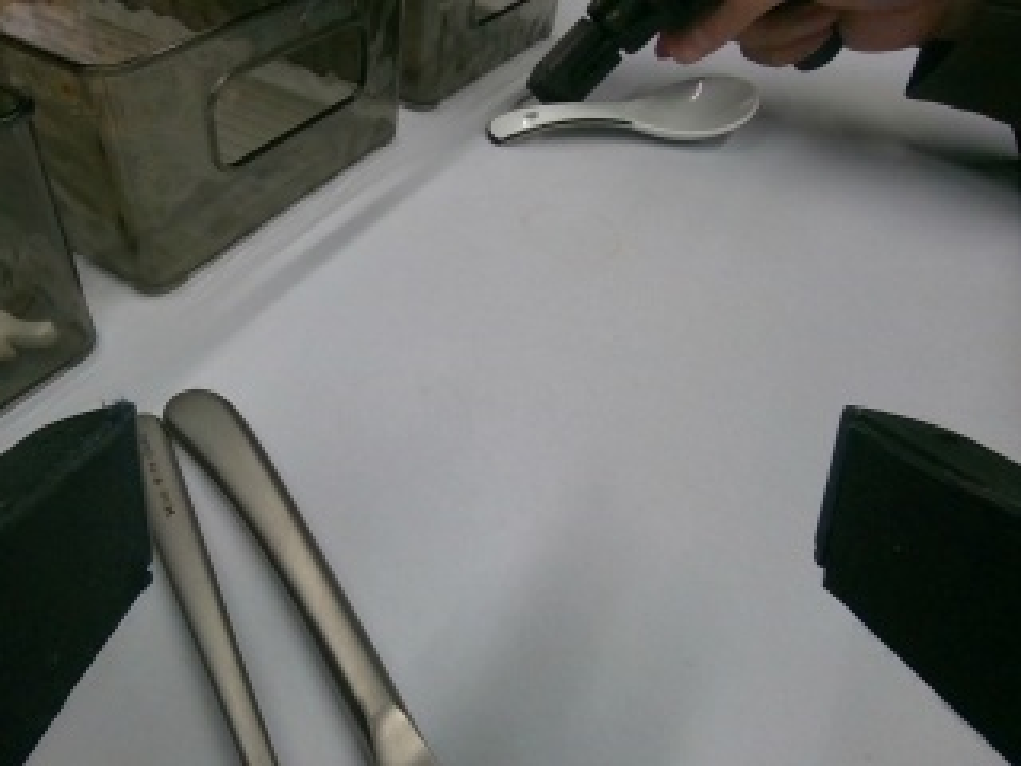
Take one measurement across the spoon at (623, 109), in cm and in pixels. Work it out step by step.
Actual size ≈ 12.0 cm
Edge pixels: (514, 111), (757, 107)
Size in pixels = √((757 − 514)² + (111 − 107)²) = 243 px
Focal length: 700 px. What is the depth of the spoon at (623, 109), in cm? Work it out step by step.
Depth = focal length × actual size ÷ size in pixels = 700 × 12.0 ÷ 243 = 34.6 cm
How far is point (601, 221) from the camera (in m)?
0.286
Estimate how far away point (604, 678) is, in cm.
15.9
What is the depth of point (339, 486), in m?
0.188
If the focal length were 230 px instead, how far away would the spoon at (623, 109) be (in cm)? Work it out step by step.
Depth = focal length × actual size ÷ size in pixels = 230 × 12.0 ÷ 243 = 11.4 cm
